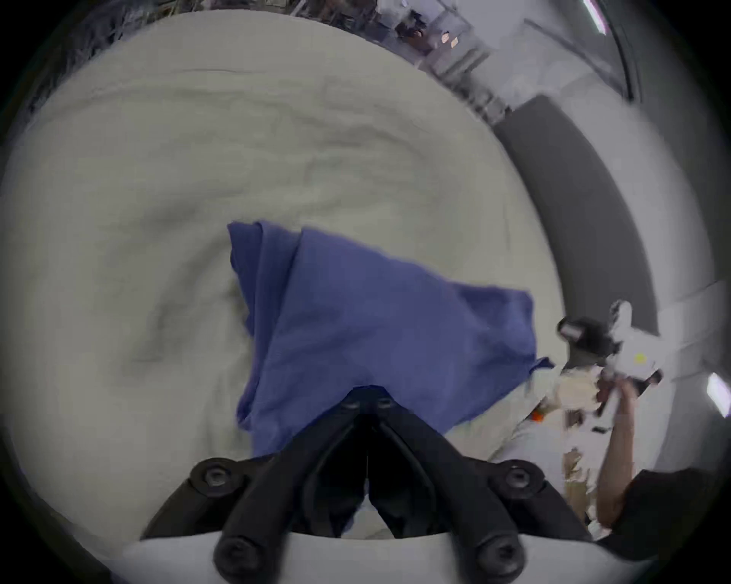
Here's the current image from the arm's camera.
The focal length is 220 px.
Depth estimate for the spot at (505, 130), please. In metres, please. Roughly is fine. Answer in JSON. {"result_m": 0.90}
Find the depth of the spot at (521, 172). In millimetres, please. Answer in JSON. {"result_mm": 871}
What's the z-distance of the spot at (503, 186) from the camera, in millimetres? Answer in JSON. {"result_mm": 544}
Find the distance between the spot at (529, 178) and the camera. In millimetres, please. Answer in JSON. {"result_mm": 834}
